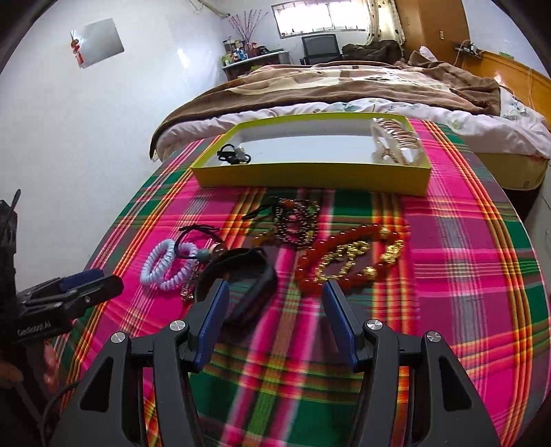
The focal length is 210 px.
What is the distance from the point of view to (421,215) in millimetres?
158

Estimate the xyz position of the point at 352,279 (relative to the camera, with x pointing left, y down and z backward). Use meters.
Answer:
(-0.054, 0.033, -0.136)

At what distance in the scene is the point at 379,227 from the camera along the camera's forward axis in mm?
156

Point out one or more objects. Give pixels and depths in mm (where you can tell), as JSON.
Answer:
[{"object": "black hair tie", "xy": [233, 155]}, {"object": "bed", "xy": [344, 86], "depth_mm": 676}, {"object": "black band", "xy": [241, 279]}, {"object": "yellow-green tray", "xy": [310, 175], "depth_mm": 204}]

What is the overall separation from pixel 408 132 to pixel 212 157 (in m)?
0.260

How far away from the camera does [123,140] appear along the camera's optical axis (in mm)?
1082

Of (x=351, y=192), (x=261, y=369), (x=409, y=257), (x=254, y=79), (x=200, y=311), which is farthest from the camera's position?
(x=254, y=79)

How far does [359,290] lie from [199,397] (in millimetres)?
134

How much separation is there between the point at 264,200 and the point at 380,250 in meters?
0.127

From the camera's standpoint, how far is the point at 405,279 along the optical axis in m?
0.127

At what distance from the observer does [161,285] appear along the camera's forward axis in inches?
6.52

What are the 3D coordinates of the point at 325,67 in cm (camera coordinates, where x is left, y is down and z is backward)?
(-38.4, -121.0, -119.1)

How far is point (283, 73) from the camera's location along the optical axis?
3.381ft

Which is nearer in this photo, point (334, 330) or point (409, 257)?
point (334, 330)

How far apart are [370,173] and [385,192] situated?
0.028m

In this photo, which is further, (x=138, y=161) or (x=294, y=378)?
(x=138, y=161)

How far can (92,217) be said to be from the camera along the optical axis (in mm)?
940

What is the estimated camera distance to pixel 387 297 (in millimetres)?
123
